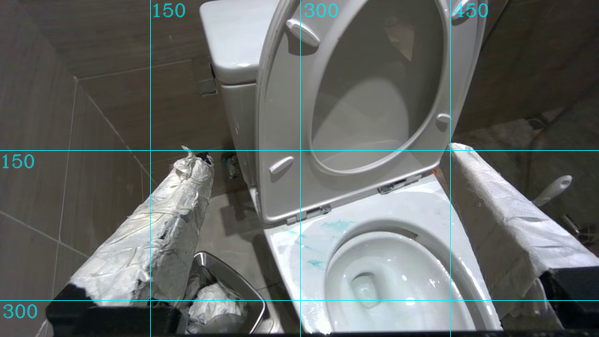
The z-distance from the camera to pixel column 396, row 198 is 64.7cm.
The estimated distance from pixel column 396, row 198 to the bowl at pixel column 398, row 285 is 22.3cm.
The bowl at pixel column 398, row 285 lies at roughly 71.1cm from the camera.
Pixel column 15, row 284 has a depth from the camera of 33.2cm.
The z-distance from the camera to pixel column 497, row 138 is 124.7cm.
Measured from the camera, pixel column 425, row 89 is 49.8cm away.
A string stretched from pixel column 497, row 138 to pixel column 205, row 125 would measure 115.7cm.
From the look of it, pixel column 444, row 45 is 41.5cm from the camera.
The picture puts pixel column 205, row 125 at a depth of 81.2cm.
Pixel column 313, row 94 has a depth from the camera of 38.8cm.
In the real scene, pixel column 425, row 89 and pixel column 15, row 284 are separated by 60.6cm, point to point.
